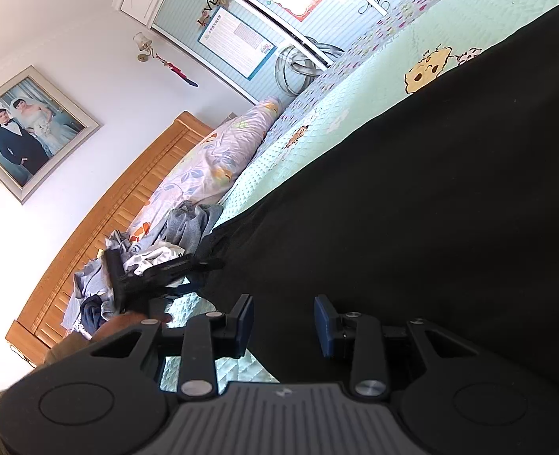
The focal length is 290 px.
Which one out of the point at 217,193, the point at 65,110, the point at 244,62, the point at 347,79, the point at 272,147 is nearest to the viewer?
the point at 347,79

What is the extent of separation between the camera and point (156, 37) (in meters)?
2.206

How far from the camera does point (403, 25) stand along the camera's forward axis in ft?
1.925

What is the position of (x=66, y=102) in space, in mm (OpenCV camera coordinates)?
(-1483, -872, 1537)

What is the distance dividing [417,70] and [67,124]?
204.9 cm

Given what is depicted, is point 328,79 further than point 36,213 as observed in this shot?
No

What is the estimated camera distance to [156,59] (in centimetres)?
213.3

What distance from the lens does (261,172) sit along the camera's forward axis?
73.5 centimetres

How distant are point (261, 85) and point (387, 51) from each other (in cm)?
219.5

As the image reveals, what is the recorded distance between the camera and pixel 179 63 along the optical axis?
89.35 inches

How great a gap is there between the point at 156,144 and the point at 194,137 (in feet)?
0.898

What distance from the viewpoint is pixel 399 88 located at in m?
0.304

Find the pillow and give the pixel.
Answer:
(213, 159)

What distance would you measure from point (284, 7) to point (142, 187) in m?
1.708

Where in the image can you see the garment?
(424,219)

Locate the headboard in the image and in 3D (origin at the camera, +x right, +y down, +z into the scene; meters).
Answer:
(98, 243), at (-0.924, 0.076, 1.321)

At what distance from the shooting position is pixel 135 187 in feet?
5.051

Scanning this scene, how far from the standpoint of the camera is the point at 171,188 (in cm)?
119.2

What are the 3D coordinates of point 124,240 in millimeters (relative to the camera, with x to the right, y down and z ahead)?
(-602, 46, 1044)

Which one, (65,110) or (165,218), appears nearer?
(165,218)
